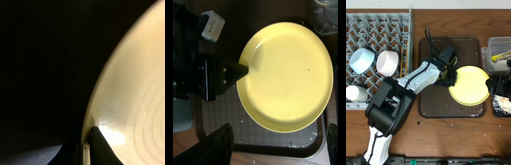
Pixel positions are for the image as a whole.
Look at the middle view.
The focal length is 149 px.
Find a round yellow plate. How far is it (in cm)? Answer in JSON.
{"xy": [287, 75], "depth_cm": 27.1}
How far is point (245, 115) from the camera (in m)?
0.31
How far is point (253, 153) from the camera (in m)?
0.30
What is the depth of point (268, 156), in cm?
28.5
